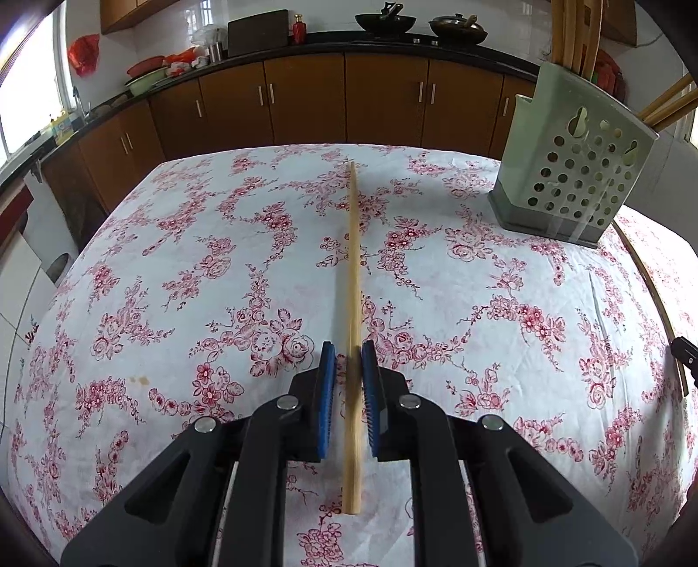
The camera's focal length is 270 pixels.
Which sits in front relative to the camera, pixel (371, 381) or pixel (469, 140)?
Answer: pixel (371, 381)
Say whether pixel (326, 196) sits closer to the lens than pixel (353, 427) does.
Answer: no
What's the z-distance of pixel (326, 115) from the camera (cm)? Number only.
Answer: 113.0
